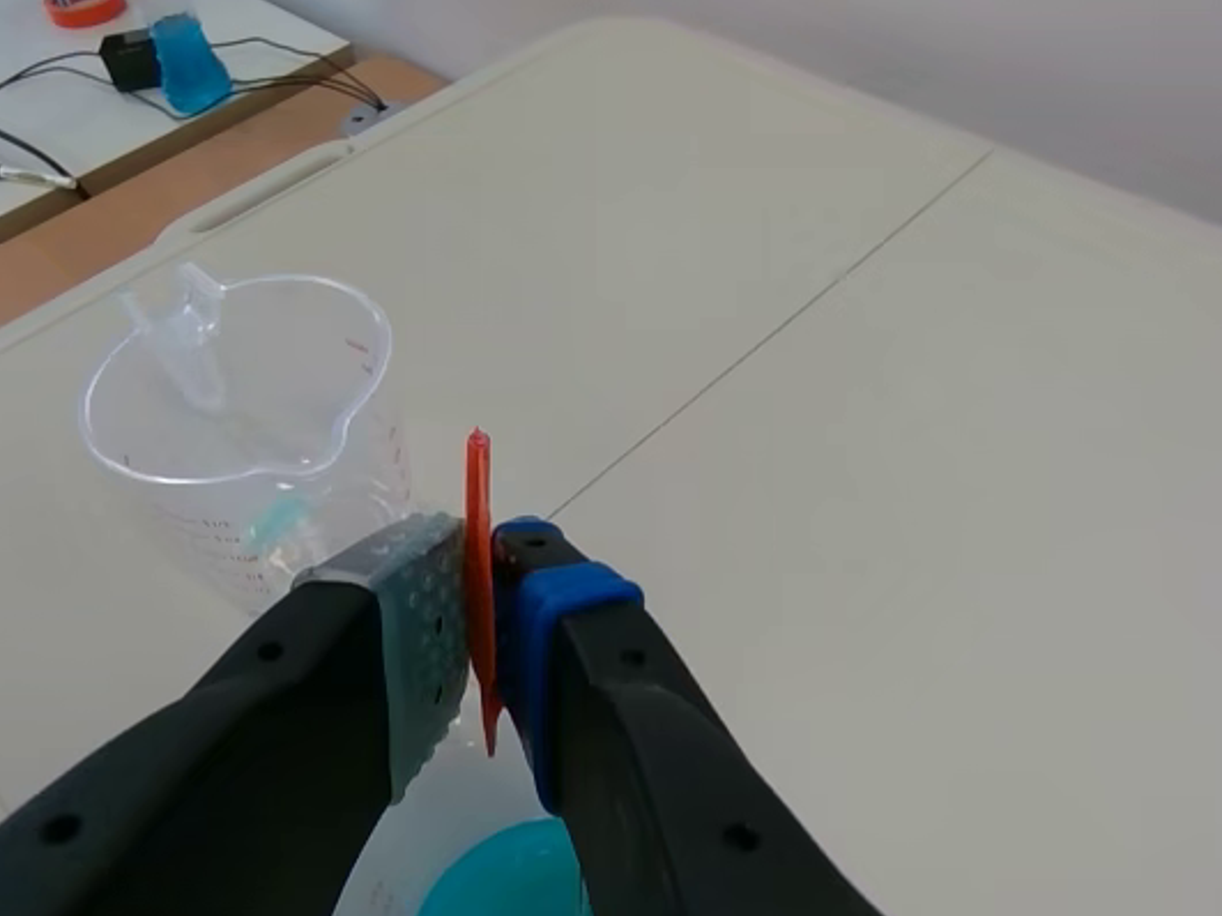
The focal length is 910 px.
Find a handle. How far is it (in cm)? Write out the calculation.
Pixel: (304, 166)
Endpoints: (159, 243), (351, 143)
Size in the image = sqrt((351 - 159)^2 + (243 - 143)^2) = 216 px
Physical size: about 12.1 cm
Depth = focal length * physical size / size in the image = 910 * 12.1 / 216 = 51.0 cm
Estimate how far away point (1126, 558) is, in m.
0.322
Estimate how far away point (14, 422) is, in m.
0.387
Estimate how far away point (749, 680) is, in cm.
30.4
